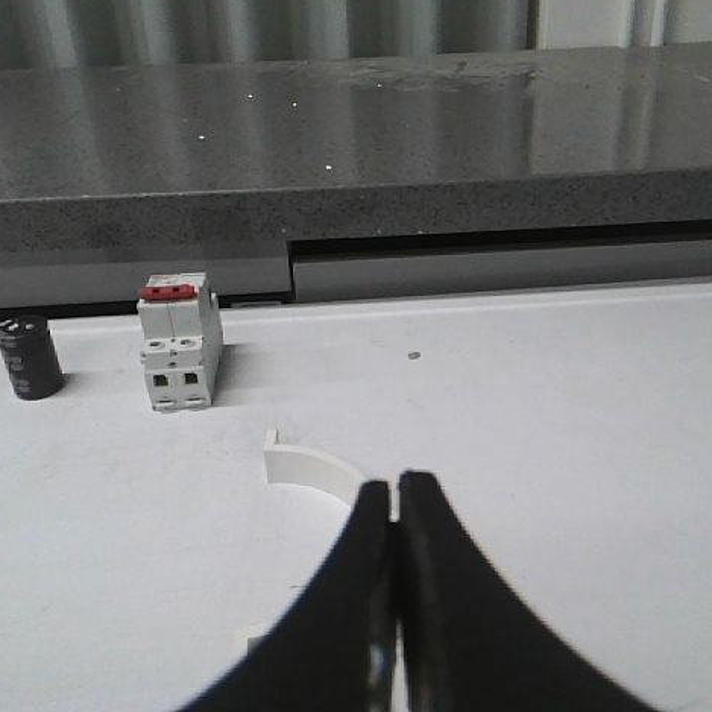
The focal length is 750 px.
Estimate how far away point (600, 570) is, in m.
0.336
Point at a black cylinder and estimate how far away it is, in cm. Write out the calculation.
Location: (26, 346)
Opposite edges: (18, 318), (42, 398)
Apparent size = sqrt((42 - 18)**2 + (398 - 318)**2) = 84 px
Real size ~ 5.1 cm
Depth = focal length * real size / apparent size = 750 * 5.1 / 84 = 45.5 cm
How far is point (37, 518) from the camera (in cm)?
37.4
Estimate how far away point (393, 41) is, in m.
1.003
